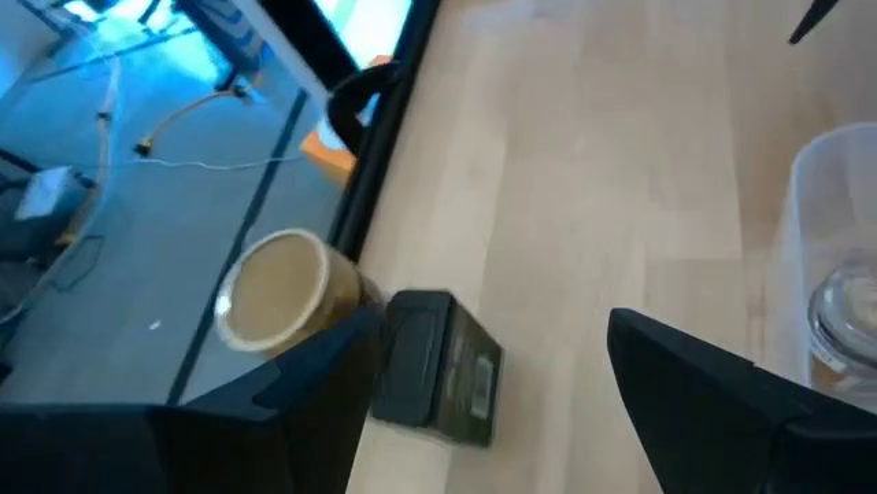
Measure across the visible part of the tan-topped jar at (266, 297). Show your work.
Physical size ≈ 6.3 cm
Endpoints: (215, 326), (343, 256)
Apparent size = √((343 − 215)² + (326 − 256)²) = 146 px
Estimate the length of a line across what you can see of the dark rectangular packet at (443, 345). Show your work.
Physical size ≈ 5.7 cm
Endpoints: (429, 434), (452, 294)
Apparent size = √((452 − 429)² + (434 − 294)²) = 142 px
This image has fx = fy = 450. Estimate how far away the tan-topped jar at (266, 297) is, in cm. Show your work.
Depth = focal length × physical size ÷ apparent size = 450 × 6.3 ÷ 146 = 19.4 cm
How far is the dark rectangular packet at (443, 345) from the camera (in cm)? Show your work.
Depth = focal length × physical size ÷ apparent size = 450 × 5.7 ÷ 142 = 18.1 cm
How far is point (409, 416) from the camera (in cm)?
17.1
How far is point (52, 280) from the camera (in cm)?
215.0
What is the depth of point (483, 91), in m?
0.36
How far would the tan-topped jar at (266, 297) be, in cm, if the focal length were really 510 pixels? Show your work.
Depth = focal length × physical size ÷ apparent size = 510 × 6.3 ÷ 146 = 22.0 cm
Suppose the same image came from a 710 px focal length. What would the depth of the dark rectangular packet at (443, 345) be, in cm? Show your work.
Depth = focal length × physical size ÷ apparent size = 710 × 5.7 ÷ 142 = 28.5 cm
